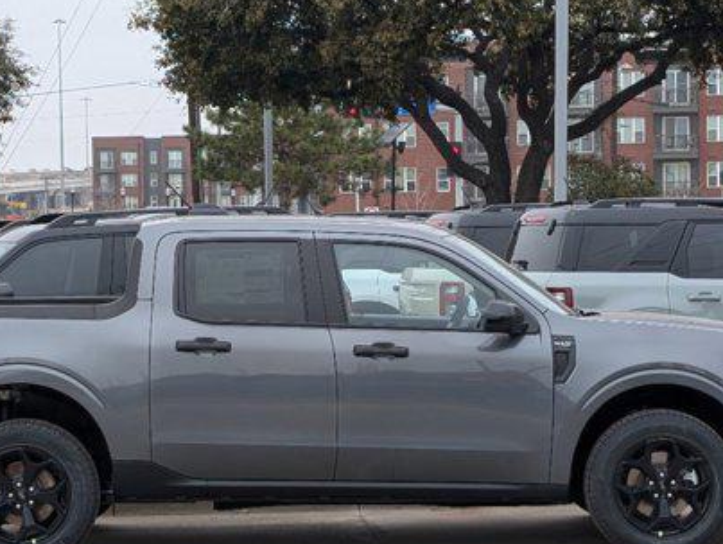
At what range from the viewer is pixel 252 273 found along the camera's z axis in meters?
8.70

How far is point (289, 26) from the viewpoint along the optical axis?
32.8 m

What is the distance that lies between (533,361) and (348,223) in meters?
1.29

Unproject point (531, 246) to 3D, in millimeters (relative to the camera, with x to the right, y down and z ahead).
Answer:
(1621, -238, 15022)

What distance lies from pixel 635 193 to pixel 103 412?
143 feet

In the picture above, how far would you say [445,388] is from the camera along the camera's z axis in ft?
27.7

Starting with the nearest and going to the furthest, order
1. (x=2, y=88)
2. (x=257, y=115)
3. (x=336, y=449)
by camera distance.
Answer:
(x=336, y=449), (x=2, y=88), (x=257, y=115)

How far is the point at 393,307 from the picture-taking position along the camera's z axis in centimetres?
863

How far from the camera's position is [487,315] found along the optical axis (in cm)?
840

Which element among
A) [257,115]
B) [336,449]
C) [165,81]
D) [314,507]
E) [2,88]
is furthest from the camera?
[257,115]

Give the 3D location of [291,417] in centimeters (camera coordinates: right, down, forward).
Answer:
(-38, 78, 845)

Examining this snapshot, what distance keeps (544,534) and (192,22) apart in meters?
24.7

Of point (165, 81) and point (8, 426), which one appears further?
point (165, 81)

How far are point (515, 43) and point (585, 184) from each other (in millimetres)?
18417

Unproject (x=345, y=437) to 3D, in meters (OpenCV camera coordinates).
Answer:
(-0.09, 0.89, 8.43)

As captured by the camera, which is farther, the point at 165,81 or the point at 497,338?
the point at 165,81

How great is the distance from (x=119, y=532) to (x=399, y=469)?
2.24 meters

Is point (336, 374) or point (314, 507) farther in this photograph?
point (314, 507)

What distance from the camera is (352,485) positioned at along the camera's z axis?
8471mm

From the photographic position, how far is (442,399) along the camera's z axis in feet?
27.7

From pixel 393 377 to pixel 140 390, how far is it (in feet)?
4.48

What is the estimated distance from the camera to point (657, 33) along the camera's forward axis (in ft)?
109

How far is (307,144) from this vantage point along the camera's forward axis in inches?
2289
